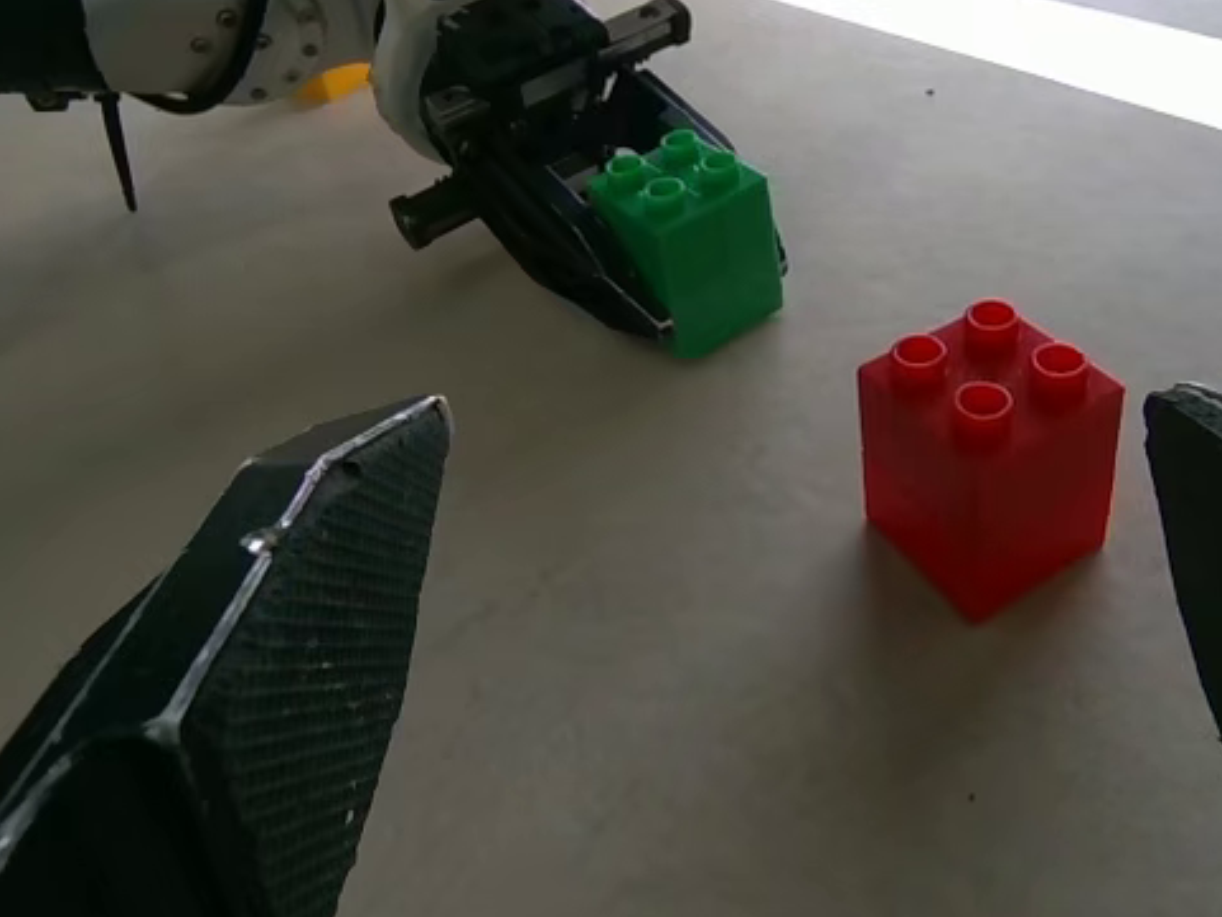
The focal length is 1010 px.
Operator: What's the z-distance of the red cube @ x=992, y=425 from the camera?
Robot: Roughly 15.0 cm.
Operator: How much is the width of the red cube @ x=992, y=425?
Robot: Roughly 5.0 cm.
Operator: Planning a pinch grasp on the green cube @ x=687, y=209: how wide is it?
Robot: Roughly 3.4 cm.
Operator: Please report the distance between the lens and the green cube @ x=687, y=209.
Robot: Roughly 22.7 cm.
